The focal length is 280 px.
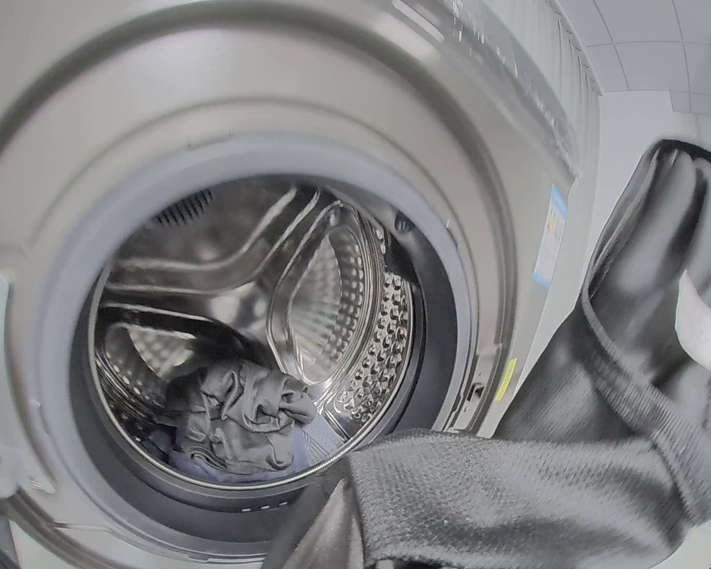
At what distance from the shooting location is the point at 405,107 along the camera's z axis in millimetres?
165

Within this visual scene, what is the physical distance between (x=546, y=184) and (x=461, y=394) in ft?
0.819

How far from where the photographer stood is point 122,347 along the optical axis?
0.334m

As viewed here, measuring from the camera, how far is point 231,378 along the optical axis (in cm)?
30.6

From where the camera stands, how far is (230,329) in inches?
15.72

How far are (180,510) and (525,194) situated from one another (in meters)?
0.431

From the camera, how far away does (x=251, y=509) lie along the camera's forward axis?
20.5 cm

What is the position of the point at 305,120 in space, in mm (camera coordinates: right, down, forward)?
(-27, -88, 137)

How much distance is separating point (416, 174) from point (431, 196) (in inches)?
0.76

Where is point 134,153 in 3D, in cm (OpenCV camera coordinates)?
(-9.9, -6.4, 10.1)

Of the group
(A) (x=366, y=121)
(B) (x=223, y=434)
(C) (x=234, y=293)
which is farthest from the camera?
(C) (x=234, y=293)

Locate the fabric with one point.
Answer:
(532, 519)

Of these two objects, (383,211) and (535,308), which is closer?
(383,211)

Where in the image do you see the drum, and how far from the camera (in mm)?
(236, 423), 287 mm

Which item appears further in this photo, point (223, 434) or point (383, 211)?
point (223, 434)

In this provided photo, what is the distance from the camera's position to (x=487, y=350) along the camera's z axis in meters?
0.270

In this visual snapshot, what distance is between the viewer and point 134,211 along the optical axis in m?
0.101

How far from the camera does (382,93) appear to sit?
0.509 feet

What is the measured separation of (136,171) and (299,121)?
0.083 metres
